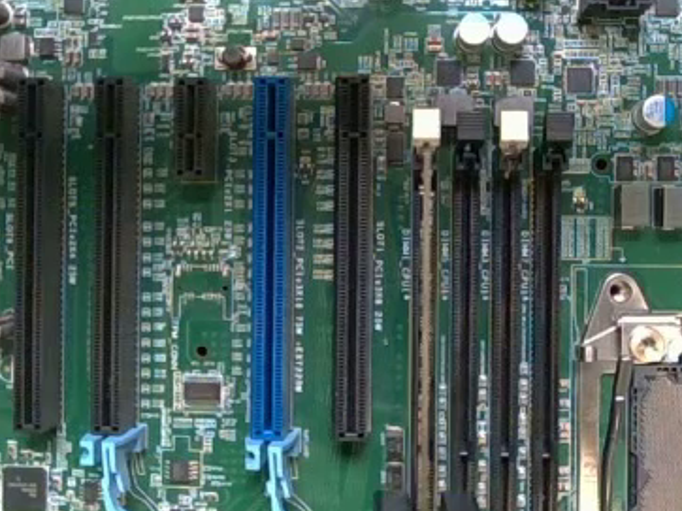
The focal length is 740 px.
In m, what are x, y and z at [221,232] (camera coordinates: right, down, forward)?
(-0.031, -0.006, 0.195)

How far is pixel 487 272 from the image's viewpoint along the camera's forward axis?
18.8 centimetres

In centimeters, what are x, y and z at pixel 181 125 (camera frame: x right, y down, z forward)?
(-4.0, -3.3, 18.8)

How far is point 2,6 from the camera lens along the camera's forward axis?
0.196 metres

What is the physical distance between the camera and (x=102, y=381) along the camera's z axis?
0.191m

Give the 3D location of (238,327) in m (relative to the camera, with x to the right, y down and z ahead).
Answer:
(-0.027, 0.019, 0.195)

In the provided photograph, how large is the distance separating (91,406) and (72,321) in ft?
0.074

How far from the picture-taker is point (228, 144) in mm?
195

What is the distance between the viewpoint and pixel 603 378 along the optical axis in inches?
7.33

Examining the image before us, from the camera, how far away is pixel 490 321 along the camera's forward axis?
0.618 ft

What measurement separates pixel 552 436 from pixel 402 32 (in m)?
0.110

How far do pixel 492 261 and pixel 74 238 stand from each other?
10.9cm

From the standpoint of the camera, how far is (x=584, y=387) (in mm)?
187

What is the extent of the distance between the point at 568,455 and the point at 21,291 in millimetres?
146

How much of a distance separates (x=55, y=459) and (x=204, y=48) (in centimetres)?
11.5

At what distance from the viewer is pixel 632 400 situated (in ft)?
0.608

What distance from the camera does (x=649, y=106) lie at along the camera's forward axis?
0.583ft

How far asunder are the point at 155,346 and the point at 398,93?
91 millimetres
